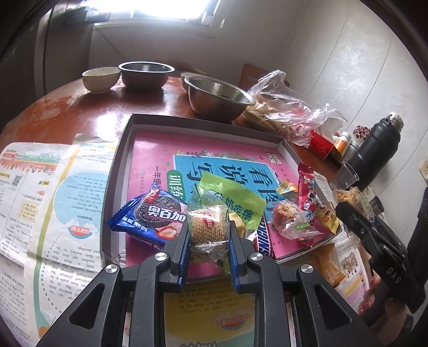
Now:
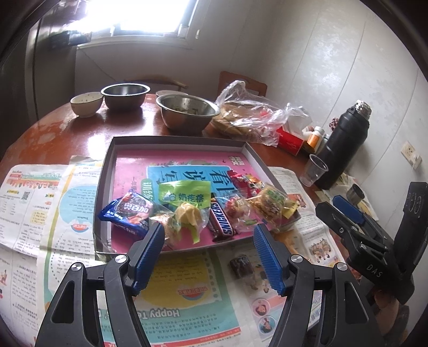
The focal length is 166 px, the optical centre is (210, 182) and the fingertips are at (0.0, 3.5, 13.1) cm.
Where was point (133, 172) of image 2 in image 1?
[156, 160]
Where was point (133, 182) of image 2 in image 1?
[156, 173]
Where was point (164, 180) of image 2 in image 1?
[196, 174]
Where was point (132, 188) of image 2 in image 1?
[154, 181]
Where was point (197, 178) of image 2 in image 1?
[235, 175]
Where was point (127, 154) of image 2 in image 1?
[148, 137]
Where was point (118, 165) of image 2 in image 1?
[136, 150]
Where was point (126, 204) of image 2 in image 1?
[151, 208]
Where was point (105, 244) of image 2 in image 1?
[117, 260]
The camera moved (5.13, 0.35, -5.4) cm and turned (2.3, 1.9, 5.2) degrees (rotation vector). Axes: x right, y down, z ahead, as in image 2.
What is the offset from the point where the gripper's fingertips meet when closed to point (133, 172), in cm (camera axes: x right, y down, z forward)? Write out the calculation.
Same point in image 1: (156, 160)
Lens distortion: too large to triangulate
Estimated depth ≈ 25.8 cm
Right of the camera ≈ -13.0 cm
Down from the camera ≈ -1.7 cm
From the fingertips = (right, down, depth) − fingertips = (-13.0, -1.7, 25.8) − (0.0, 3.5, 13.1) = (-13.0, -5.2, 12.7) cm
Between the fingers? no
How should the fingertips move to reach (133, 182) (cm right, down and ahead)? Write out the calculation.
Same point in image 1: (156, 173)
Lens distortion: too large to triangulate
Estimated depth ≈ 24.4 cm
Right of the camera ≈ -12.3 cm
Down from the camera ≈ -0.1 cm
From the fingertips = (right, down, depth) − fingertips = (-12.3, -0.1, 24.4) − (0.0, 3.5, 13.1) = (-12.3, -3.6, 11.3) cm
Between the fingers? no
